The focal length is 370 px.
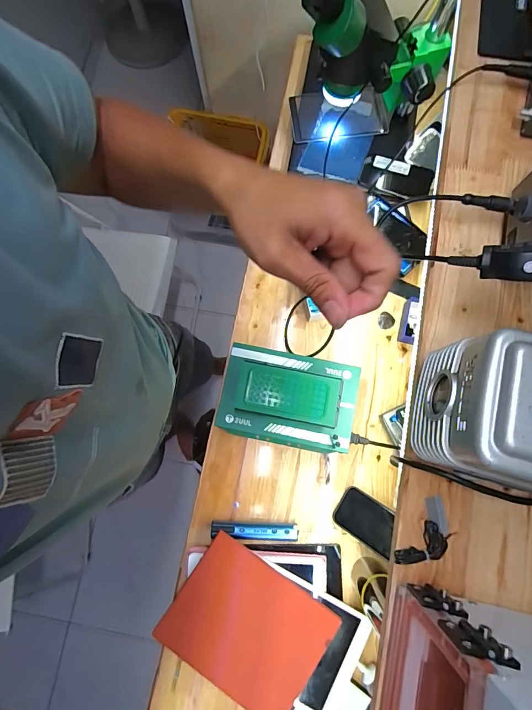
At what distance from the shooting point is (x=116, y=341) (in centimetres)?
30.3

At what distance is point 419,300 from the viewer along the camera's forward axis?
0.719 m

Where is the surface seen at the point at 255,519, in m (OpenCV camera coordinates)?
(-0.019, 0.298, 0.668)

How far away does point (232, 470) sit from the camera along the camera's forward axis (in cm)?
68.4

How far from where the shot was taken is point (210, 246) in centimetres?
144.2

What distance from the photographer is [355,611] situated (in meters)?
0.607

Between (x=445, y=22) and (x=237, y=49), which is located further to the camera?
(x=237, y=49)

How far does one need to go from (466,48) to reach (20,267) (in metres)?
0.619

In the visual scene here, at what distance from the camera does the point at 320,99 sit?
762mm

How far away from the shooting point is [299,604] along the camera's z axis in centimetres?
60.6

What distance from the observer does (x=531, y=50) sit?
473 millimetres

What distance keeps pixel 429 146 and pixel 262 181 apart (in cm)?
69.1

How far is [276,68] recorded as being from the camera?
3.062 ft

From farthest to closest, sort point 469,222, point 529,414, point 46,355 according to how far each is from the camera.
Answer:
point 469,222
point 529,414
point 46,355

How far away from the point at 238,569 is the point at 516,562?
16.57 inches

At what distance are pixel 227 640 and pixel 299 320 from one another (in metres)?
0.559

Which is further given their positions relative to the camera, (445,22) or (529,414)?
(445,22)

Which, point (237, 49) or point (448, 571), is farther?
point (237, 49)

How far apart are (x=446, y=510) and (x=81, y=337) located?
394 mm

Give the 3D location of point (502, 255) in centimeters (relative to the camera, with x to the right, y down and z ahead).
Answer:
(21.8, -9.2, 33.9)

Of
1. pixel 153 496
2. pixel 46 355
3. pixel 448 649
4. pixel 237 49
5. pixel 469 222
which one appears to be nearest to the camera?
pixel 46 355

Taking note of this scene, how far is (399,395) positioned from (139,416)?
51.1cm

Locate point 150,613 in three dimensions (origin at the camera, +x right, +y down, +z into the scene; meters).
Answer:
(-0.376, 0.839, 1.195)
